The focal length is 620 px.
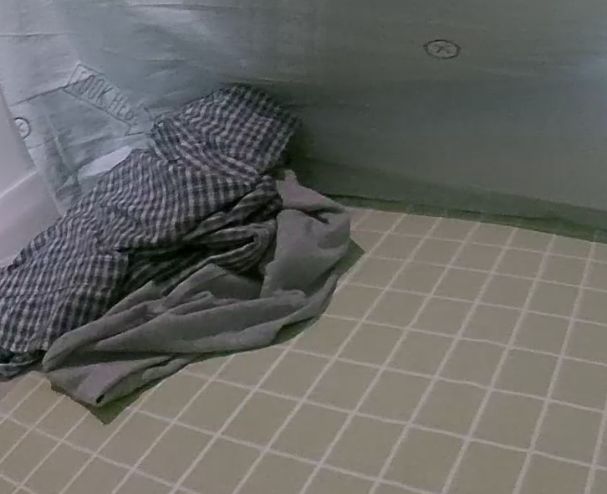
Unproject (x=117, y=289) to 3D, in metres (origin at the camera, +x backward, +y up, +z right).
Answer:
(-0.503, -0.030, -0.154)

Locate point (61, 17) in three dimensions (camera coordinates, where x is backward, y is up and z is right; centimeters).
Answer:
(-64.1, 26.9, -27.4)

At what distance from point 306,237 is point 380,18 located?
191 millimetres

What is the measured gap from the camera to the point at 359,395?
14.66 inches

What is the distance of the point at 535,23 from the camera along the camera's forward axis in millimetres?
426

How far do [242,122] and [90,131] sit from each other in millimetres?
227

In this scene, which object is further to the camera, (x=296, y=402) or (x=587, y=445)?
(x=296, y=402)

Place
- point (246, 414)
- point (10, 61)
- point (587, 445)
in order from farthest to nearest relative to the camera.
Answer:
1. point (10, 61)
2. point (246, 414)
3. point (587, 445)

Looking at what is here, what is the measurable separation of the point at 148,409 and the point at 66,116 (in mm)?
421

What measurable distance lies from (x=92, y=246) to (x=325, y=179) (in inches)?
9.72

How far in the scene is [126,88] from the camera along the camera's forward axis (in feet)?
2.215

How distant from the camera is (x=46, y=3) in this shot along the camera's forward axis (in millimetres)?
635

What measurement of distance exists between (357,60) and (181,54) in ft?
0.623

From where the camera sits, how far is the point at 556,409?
33.0 cm

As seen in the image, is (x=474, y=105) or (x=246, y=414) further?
(x=474, y=105)

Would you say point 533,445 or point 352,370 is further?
point 352,370

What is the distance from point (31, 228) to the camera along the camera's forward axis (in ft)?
2.265

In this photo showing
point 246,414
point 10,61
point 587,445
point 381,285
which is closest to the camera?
point 587,445

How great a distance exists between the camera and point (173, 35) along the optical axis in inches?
23.55

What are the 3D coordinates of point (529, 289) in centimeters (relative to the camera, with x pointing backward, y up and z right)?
(-44.4, -2.8, 16.8)

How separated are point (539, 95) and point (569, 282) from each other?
15.2cm

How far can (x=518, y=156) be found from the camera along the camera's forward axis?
517 millimetres

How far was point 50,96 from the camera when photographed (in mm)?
672
